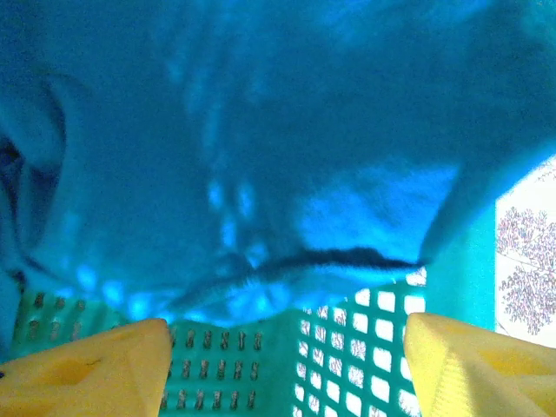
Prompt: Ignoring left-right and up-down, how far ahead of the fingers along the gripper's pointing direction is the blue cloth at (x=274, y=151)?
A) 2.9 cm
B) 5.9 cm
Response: B)

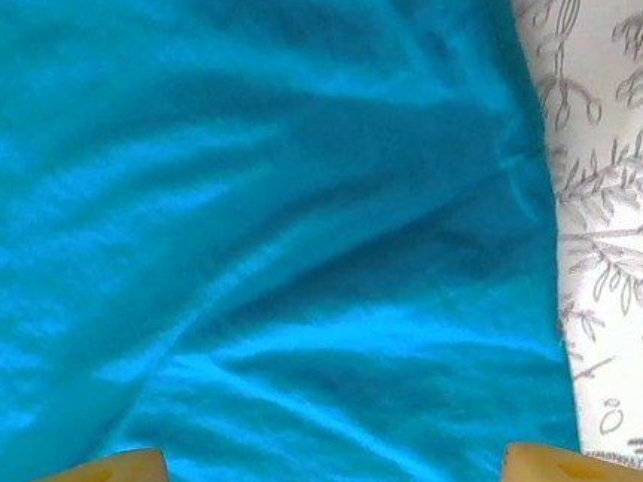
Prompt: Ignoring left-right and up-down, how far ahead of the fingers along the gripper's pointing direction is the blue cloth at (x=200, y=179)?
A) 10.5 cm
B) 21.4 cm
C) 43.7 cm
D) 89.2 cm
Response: A)

